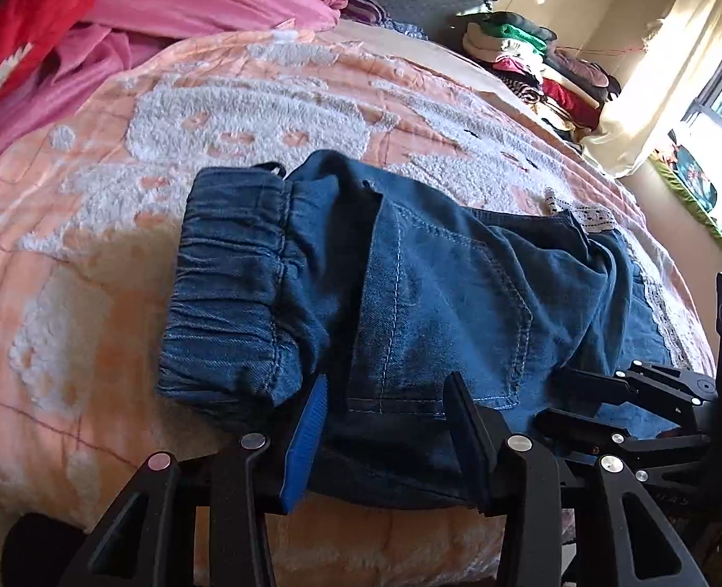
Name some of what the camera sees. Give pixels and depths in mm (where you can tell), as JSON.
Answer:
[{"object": "jeans", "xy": [436, 294], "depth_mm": 142}, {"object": "blanket", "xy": [95, 284]}]

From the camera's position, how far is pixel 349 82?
0.387 metres

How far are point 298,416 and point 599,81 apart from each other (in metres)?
2.352

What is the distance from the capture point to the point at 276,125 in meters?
0.246

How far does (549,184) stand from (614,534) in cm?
46.4

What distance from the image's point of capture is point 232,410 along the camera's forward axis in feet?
0.322

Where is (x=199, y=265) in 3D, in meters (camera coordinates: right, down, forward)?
(-0.058, -0.010, 0.105)

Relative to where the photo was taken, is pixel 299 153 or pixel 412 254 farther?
pixel 299 153

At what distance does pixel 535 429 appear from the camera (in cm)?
14.3

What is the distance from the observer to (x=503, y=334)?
6.40 inches

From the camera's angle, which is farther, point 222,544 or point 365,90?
point 365,90

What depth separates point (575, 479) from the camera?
2.31 inches

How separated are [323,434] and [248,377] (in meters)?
0.036

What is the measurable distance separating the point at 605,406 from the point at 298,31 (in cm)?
77.6

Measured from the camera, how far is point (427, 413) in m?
0.117

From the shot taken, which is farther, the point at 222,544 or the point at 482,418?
the point at 482,418

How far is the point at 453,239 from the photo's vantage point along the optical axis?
0.577 ft

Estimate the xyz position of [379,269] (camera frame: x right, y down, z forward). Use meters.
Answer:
(0.007, -0.009, 0.123)
